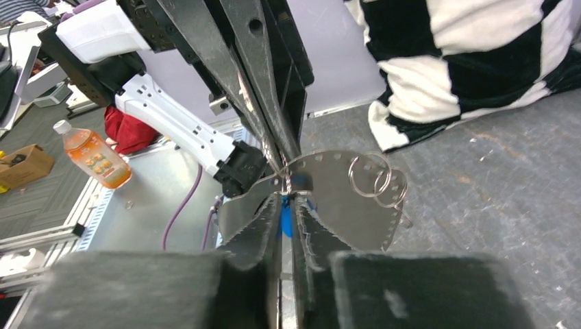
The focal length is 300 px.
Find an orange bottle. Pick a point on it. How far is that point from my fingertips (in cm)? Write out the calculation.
Where the fingertips would meet: at (285, 198), depth ~ 15.0 cm
Orange bottle: at (91, 154), depth ~ 70.1 cm
Forward = object depth - fingertip depth = 70.1 - 15.0 = 55.1 cm
Right of the fingertips ~ -46.9 cm
Down from the fingertips ~ -4.3 cm
Total distance = sqrt(forward**2 + right**2 + down**2) = sqrt(55.1**2 + (-46.9)**2 + (-4.3)**2) = 72.5 cm
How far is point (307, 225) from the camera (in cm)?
9.9
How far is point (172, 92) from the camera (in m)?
0.777
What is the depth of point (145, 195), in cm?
73.4
